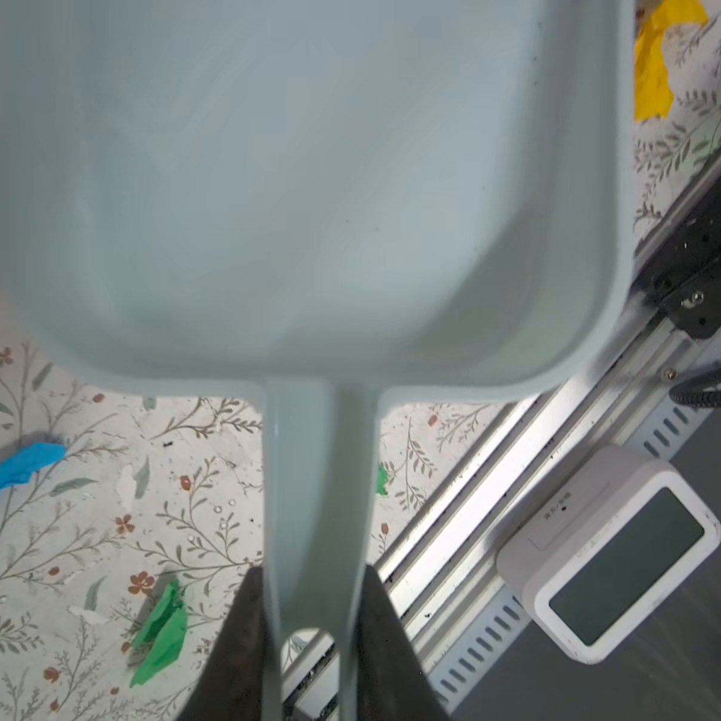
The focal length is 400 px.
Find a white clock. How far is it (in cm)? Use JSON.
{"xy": [626, 532], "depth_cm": 27.3}
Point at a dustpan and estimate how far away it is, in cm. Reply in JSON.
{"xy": [310, 206], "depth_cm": 10.2}
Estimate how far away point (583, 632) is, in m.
0.279
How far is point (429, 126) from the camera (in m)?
0.102
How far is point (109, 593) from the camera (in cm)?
30.9
